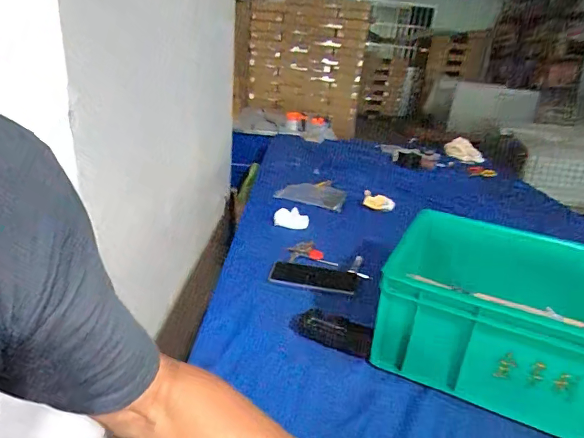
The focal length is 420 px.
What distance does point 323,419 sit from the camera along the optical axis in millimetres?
535

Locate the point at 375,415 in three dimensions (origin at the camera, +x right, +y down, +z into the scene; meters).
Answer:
(0.105, 0.247, 0.524)

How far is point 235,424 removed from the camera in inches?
13.52

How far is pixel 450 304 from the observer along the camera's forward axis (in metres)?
0.50

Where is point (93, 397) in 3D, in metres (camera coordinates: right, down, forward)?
(-0.143, 0.129, 0.300)

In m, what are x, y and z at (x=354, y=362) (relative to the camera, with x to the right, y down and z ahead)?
(0.086, 0.199, 0.578)

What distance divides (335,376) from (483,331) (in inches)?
7.97

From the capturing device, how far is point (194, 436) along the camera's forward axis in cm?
34.4

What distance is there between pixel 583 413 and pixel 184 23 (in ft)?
2.81

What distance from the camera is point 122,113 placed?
1.09m

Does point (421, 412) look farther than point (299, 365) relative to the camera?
No

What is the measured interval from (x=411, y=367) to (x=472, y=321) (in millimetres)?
110

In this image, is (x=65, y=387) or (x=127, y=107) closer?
(x=65, y=387)

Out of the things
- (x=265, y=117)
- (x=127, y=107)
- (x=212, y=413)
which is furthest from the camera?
(x=265, y=117)

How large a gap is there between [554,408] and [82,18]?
35.82 inches

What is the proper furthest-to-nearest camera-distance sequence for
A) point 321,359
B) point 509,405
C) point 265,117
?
1. point 265,117
2. point 321,359
3. point 509,405

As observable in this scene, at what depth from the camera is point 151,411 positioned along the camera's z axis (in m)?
0.36

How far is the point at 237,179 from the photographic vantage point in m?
1.99

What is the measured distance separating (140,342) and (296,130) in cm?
186.7

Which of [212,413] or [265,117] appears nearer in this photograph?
[212,413]

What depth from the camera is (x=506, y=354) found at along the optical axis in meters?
0.49

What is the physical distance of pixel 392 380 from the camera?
554mm

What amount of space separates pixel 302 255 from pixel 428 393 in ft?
1.31
